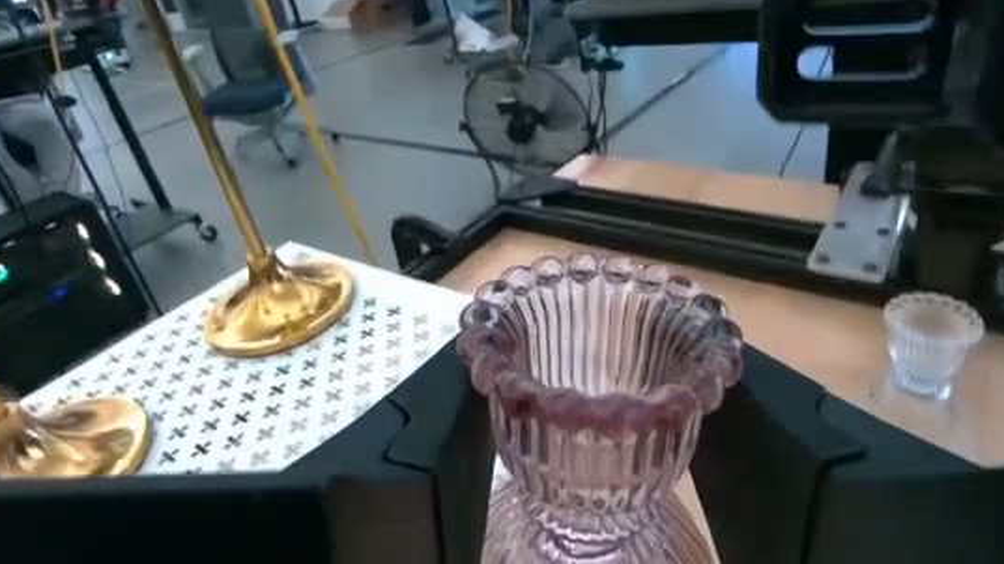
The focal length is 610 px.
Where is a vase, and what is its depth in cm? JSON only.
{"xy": [597, 340], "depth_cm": 10.5}
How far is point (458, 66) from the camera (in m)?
4.58
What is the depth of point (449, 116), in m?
3.55
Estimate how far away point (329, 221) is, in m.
2.63
